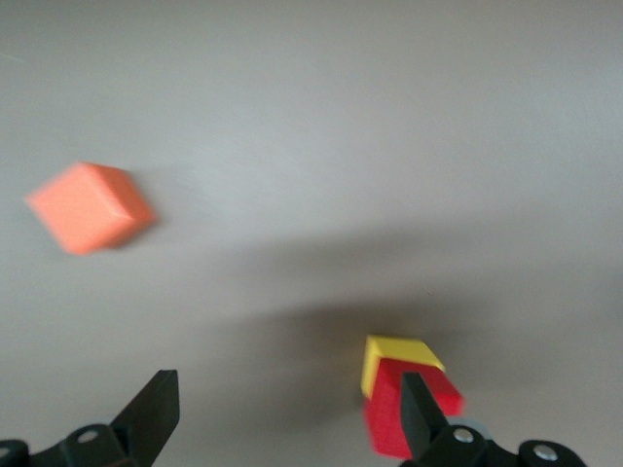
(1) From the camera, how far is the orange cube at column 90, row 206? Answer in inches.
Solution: 10.4 inches
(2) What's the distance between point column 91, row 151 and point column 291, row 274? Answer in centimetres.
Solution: 19.5 centimetres
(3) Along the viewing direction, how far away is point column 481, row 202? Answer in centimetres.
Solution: 32.4 centimetres
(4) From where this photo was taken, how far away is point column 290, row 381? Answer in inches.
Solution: 13.4 inches
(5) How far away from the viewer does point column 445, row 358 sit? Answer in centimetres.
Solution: 34.2 centimetres
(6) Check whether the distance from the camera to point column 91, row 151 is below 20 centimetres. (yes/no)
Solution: no
